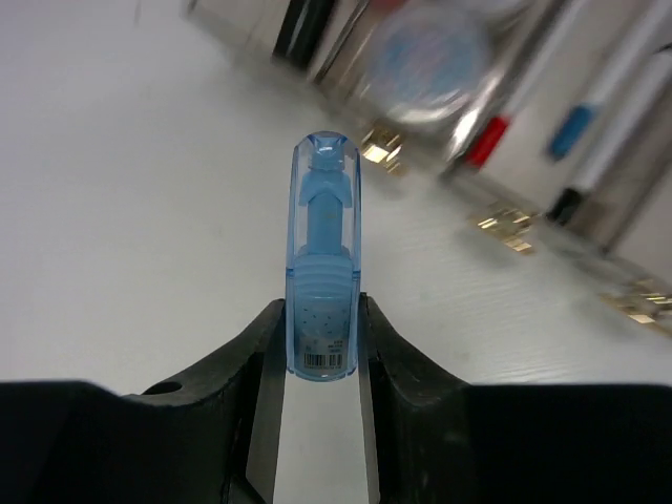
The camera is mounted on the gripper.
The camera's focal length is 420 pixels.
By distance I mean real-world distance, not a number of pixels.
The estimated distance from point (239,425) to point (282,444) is 23.6 centimeters.
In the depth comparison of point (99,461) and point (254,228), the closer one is point (99,461).
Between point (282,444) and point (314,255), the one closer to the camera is point (314,255).
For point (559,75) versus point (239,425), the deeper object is point (559,75).
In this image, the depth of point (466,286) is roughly 26.2 centimeters.
